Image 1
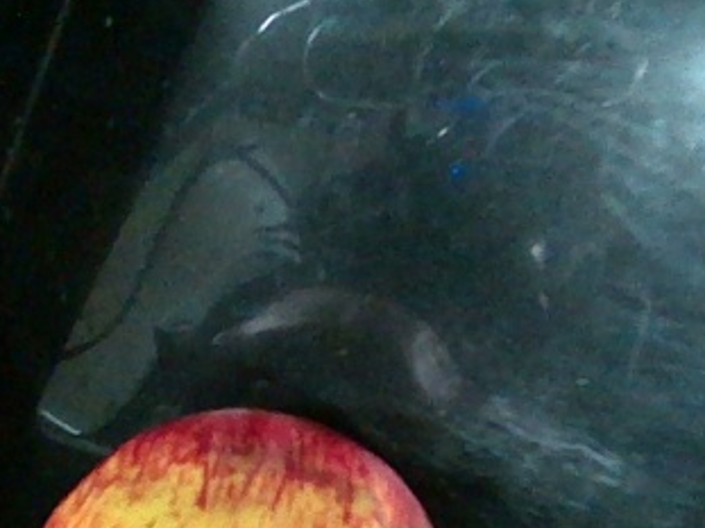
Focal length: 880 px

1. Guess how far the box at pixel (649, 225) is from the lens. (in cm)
14.7cm or so.
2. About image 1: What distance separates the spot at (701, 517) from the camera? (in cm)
That's 15.6cm.
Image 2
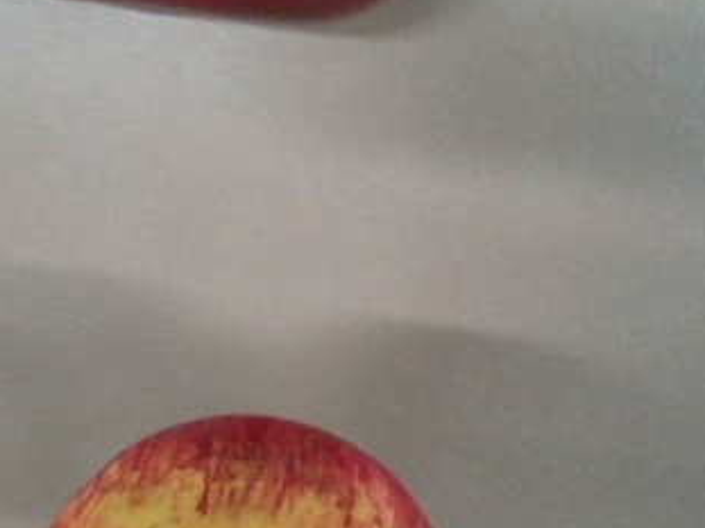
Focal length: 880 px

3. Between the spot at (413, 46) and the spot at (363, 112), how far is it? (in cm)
Around 1.8cm.
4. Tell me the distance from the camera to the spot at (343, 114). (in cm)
Approximately 20.4cm.
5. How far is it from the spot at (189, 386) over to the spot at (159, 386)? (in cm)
roughly 0.8cm
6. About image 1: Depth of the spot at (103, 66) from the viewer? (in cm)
Roughly 15.4cm from the viewpoint.
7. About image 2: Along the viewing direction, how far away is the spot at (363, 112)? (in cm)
Looks like 20.4cm.
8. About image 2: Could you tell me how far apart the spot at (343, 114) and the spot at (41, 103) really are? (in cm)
Around 7.1cm.
